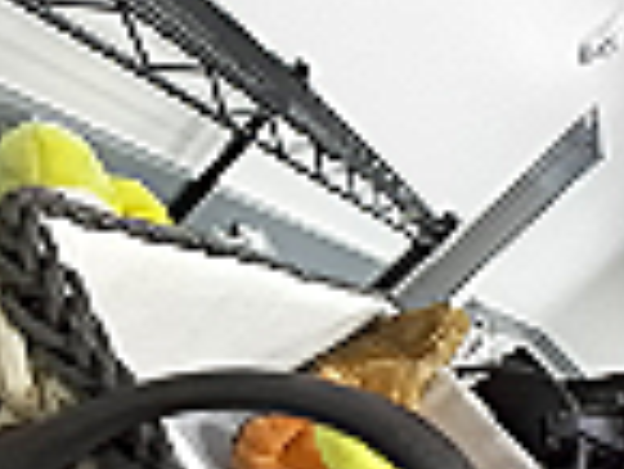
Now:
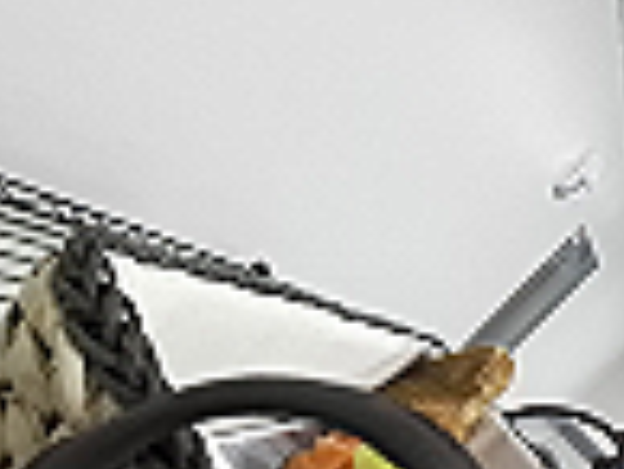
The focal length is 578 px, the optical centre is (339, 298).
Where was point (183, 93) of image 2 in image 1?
out of view
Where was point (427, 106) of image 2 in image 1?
out of view
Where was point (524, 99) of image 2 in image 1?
out of view
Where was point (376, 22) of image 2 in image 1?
out of view
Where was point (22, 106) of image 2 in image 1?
out of view
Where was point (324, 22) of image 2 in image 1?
out of view
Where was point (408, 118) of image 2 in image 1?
out of view
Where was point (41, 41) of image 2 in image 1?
out of view
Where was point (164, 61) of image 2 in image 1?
out of view
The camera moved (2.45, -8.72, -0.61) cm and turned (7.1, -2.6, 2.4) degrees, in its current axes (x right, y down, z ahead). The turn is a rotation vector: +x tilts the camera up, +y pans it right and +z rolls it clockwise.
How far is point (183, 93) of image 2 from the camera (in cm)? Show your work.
Match in image 1: out of view, so can't triangulate
Depth ≈ 58.7 cm
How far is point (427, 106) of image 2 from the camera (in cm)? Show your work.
Match in image 1: out of view, so can't triangulate
Depth ≈ 83.3 cm
